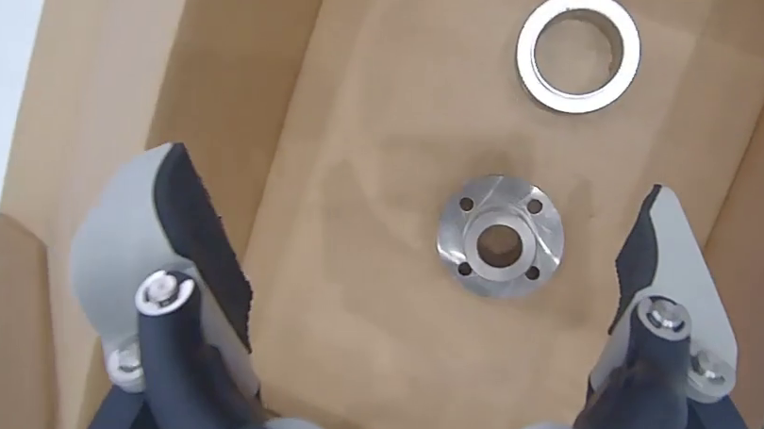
(1) Edge to edge, how wide is the metal flanged hub at pixel (502, 229)?
Options: 0.08 m | 0.03 m | 0.04 m | 0.06 m
Solution: 0.06 m
(2) What's the camera depth reading for the metal flanged hub at pixel (502, 229)?
Options: 0.38 m | 0.21 m
Solution: 0.21 m
